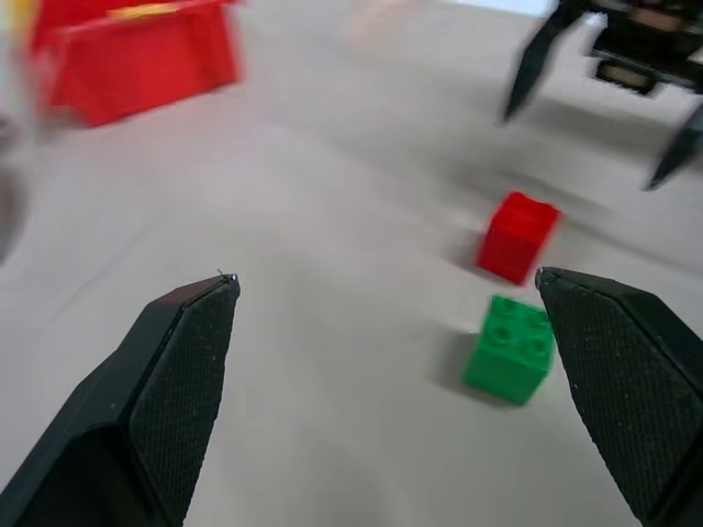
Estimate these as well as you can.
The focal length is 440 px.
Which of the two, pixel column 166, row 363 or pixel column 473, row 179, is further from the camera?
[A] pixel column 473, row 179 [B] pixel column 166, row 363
A
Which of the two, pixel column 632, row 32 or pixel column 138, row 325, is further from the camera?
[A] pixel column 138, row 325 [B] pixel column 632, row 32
B
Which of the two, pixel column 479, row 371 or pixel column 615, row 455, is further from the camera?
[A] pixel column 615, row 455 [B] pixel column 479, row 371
B
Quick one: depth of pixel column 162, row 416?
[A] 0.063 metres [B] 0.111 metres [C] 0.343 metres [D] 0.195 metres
A
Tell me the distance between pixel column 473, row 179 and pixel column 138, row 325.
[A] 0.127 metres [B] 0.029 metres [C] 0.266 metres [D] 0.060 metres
C
